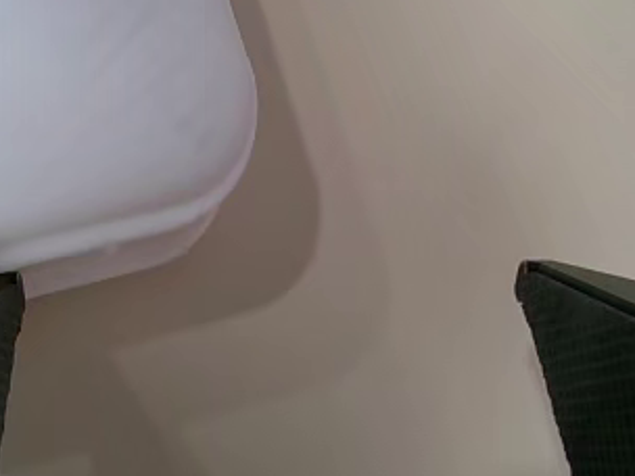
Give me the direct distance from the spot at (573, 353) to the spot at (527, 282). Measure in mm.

About 13 mm

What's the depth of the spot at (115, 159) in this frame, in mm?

About 91 mm

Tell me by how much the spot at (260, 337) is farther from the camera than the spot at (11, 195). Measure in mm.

About 30 mm

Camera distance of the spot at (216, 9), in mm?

About 99 mm

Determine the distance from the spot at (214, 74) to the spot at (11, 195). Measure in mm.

About 28 mm

